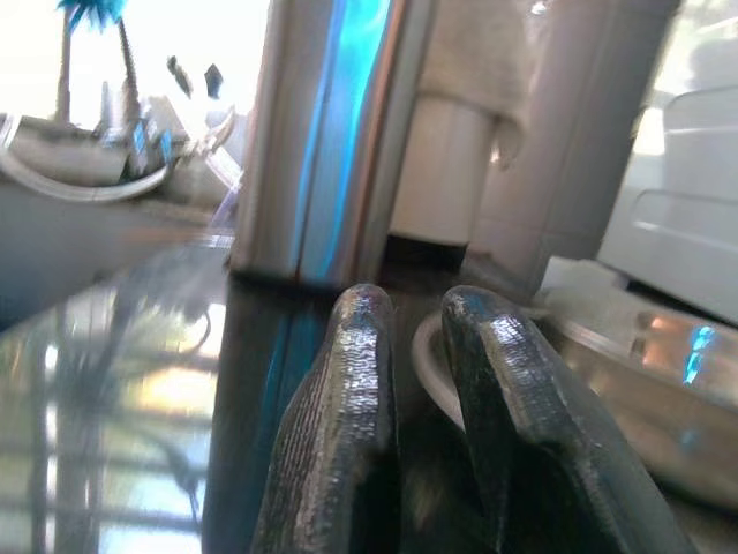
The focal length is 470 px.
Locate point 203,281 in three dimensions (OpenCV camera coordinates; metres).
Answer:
(-0.113, 0.007, 0.317)

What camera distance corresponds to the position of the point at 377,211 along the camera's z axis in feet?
1.03

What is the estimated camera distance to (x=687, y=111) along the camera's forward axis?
1.334 ft

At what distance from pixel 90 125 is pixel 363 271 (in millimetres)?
417

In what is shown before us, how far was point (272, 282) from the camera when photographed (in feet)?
1.08

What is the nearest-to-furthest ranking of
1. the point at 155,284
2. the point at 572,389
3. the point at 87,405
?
the point at 572,389 < the point at 87,405 < the point at 155,284

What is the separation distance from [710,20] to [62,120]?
66.7cm

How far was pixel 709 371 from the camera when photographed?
23.0 centimetres

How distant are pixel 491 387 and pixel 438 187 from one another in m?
0.41

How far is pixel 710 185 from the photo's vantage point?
0.37 metres

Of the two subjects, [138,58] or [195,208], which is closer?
[138,58]

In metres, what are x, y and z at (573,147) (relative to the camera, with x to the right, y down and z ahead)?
(0.283, -0.170, 0.622)

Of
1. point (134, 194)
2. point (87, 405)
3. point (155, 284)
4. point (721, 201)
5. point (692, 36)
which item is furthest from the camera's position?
point (134, 194)

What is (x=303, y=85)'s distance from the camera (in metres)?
0.30

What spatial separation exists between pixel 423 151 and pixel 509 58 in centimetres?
12.1

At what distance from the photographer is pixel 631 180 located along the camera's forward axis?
1.505 feet

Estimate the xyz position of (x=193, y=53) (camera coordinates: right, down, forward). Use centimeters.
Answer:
(-22.0, -27.7, 57.8)

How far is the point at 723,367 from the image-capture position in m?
0.23

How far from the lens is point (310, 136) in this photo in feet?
1.00

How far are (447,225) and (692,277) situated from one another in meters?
0.22

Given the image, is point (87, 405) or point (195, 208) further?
point (195, 208)

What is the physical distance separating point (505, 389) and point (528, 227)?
2.031 ft
